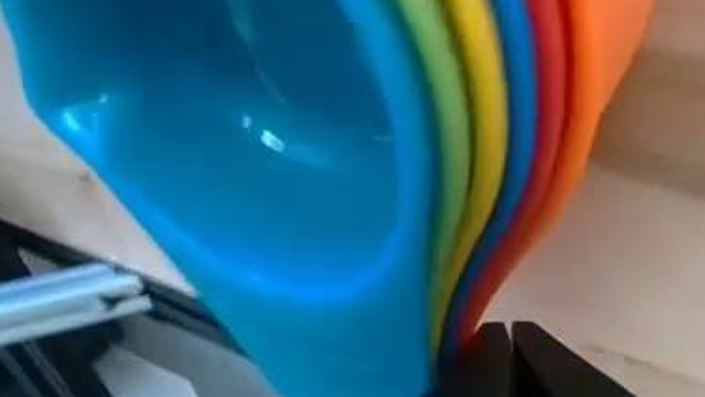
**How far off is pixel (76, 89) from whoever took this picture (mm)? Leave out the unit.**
97

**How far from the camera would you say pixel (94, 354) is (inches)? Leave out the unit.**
16

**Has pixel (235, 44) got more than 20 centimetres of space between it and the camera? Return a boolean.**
False

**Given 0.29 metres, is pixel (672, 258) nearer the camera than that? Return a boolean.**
True

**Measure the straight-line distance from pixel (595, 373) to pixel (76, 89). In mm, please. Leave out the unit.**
84

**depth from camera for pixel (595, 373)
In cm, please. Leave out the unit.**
8

